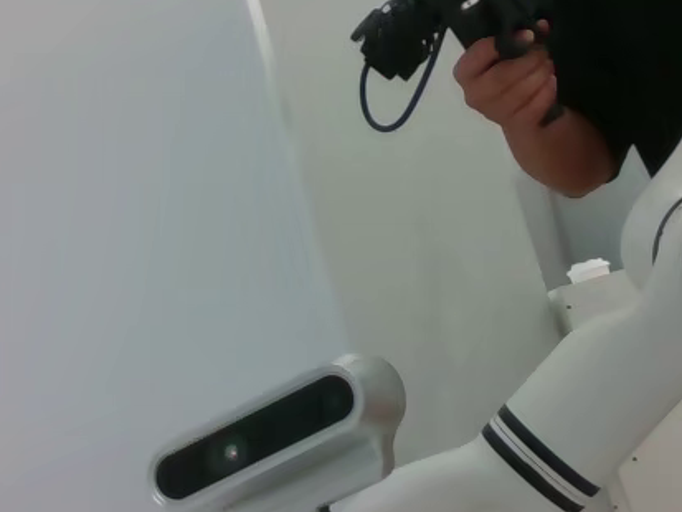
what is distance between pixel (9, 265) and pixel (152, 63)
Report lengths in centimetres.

19 cm

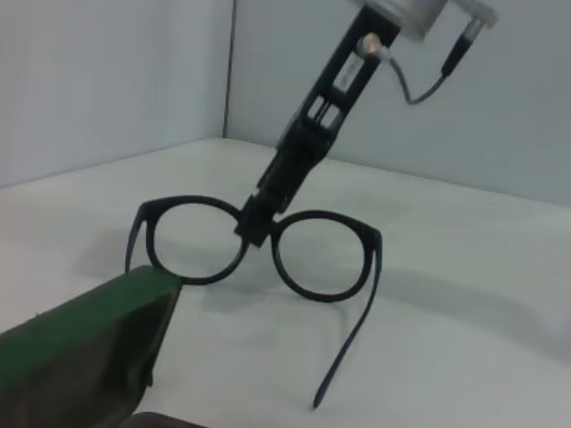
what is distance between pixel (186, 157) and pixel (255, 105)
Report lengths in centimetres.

12 cm

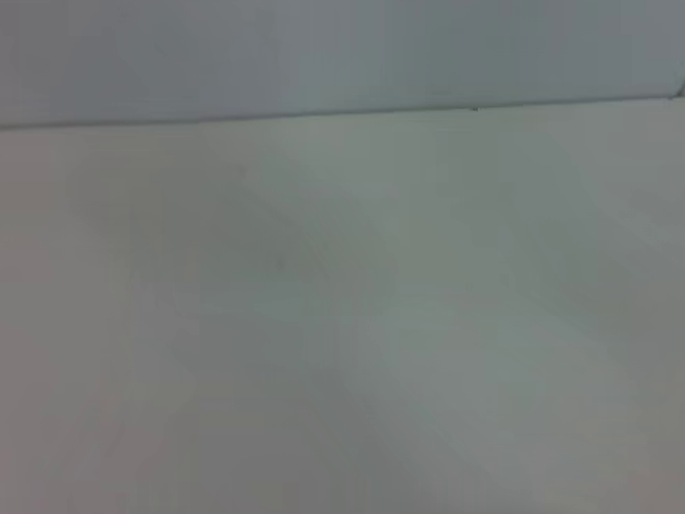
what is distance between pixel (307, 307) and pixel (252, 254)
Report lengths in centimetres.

3 cm

